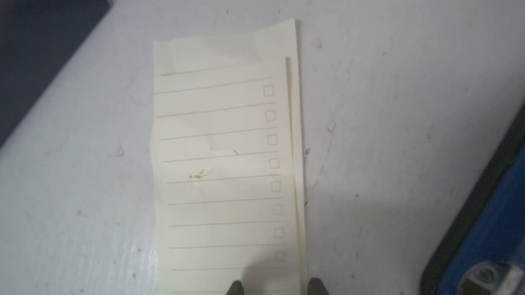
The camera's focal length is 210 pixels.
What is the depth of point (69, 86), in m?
0.107
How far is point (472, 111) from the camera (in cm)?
8.8
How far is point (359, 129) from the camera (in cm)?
9.3
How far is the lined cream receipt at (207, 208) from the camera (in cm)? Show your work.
Actual span ≈ 6.7 cm
Endpoints: (156, 213), (296, 202)
Span in pixels = sqrt((296 - 156)^2 + (213 - 202)^2) = 140 px
Distance from the camera = focal length * actual span / span in pixels = 210 * 6.7 / 140 = 10.1 cm
